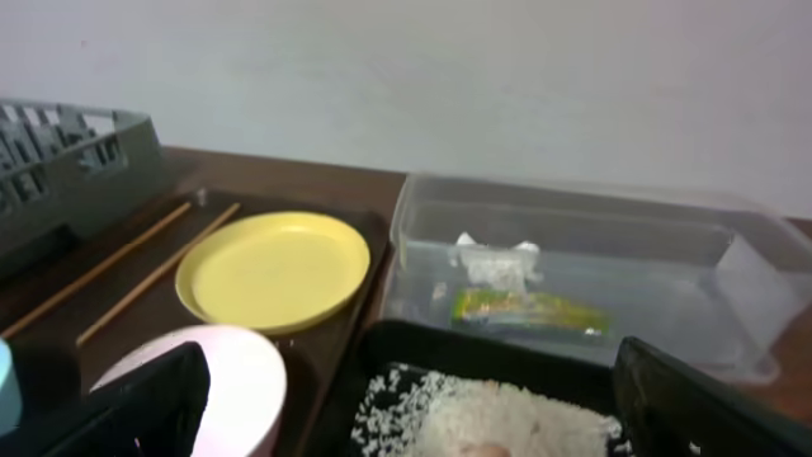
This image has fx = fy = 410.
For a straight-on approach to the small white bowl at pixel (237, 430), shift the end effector 11.1 centimeters left and 16.6 centimeters down.
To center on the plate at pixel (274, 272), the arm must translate left.
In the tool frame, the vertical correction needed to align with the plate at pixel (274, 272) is 14.6 centimeters down.
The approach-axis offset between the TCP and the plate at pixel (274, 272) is 29.1 centimeters.
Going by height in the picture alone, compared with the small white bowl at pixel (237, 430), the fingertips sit higher.
